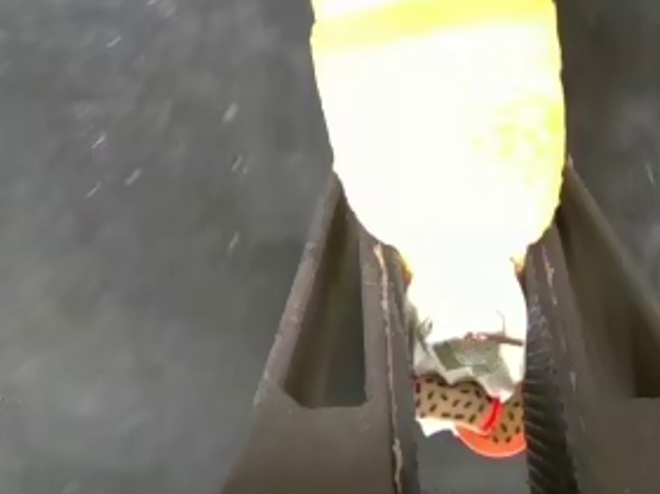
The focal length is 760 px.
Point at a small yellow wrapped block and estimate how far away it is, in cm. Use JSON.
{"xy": [438, 81], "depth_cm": 8.2}
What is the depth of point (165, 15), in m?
0.152
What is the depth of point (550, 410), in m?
0.079
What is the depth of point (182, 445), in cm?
20.9
